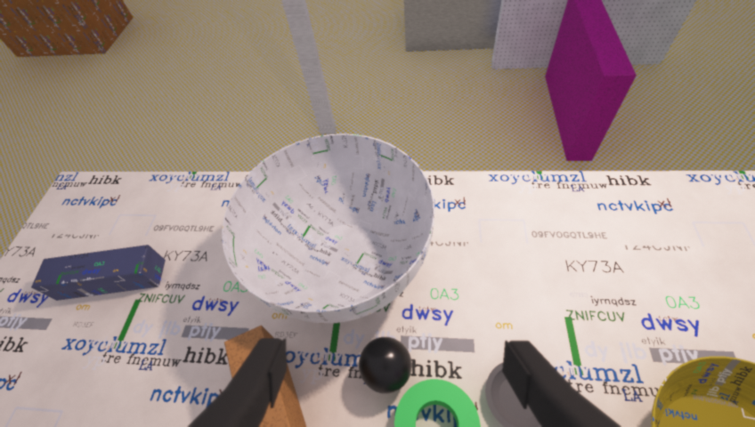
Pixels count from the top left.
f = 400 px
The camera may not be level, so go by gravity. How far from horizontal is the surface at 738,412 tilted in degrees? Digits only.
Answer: 1
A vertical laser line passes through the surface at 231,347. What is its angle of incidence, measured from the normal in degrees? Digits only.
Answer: 0
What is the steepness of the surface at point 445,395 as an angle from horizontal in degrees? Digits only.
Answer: 0
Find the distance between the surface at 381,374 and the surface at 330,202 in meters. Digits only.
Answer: 0.183
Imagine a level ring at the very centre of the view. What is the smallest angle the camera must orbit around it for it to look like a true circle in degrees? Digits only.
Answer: 35
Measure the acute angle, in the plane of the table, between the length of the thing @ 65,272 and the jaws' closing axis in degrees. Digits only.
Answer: 6
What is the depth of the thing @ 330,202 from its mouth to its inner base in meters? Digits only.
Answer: 0.088
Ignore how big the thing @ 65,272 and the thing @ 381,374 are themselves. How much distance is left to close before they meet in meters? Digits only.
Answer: 0.224
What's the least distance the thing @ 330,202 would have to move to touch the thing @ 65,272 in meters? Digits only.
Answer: 0.112
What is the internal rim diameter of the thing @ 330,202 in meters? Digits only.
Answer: 0.170
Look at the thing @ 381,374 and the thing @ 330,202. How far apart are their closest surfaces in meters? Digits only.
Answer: 0.021
